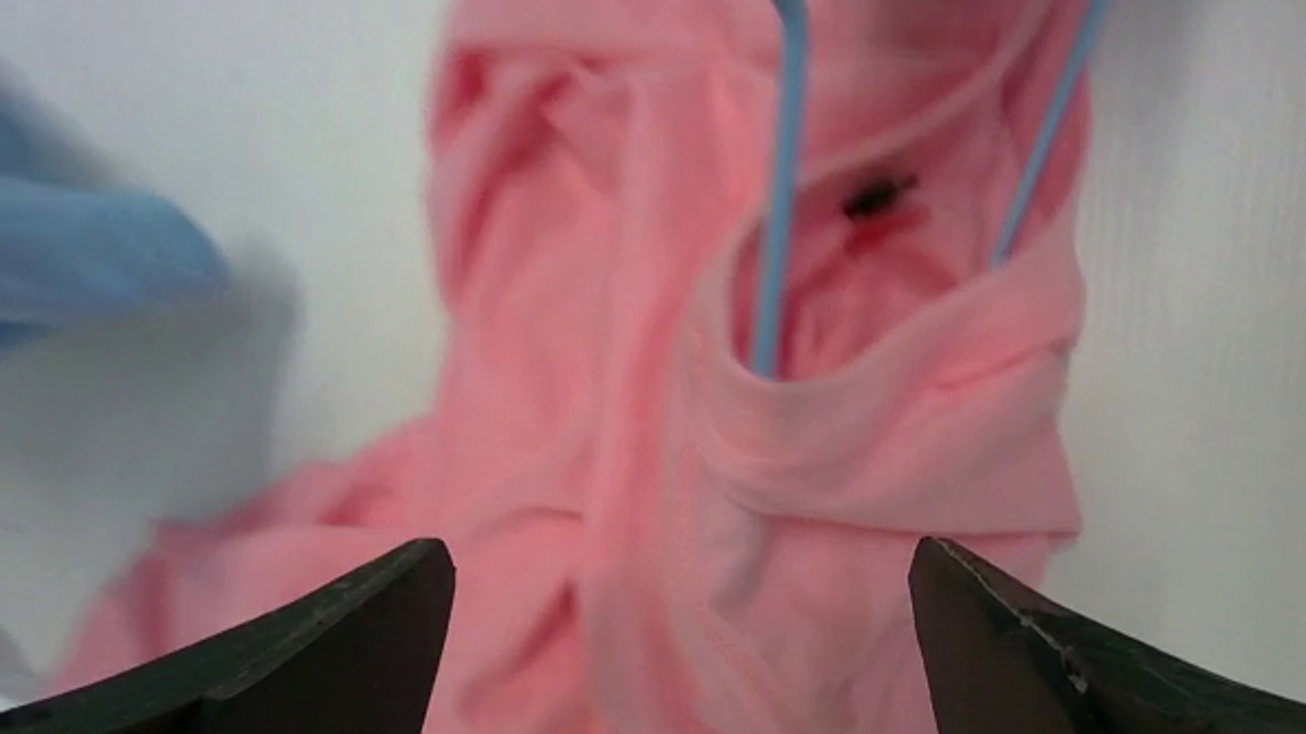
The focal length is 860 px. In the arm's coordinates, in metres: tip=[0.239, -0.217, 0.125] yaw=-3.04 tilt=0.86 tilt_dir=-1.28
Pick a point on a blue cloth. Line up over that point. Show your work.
Blue cloth: at (89, 256)
Spot straight below the gripper: (750, 516)
Gap right in the image ≈ -0.170 m
Gap up in the image ≈ 0.069 m
Image right, in the arm's axes = (cos(yaw), sin(yaw)) = (cos(-3.04), sin(-3.04)) = (-0.995, -0.101)
Image up, in the arm's axes = (-sin(yaw), cos(yaw)) = (0.101, -0.995)
Move = gap right × image right + gap up × image up = -0.170 × (-0.995, -0.101) + 0.069 × (0.101, -0.995) = (0.176, -0.051) m
Goal = tip + move = (0.239, -0.217) + (0.176, -0.051) = (0.415, -0.268) m
Length of the move = √(0.176² + (-0.051)²) = 0.183 m
Lined up already (within 0.02 m)? 0.183 ≥ 0.02, so no
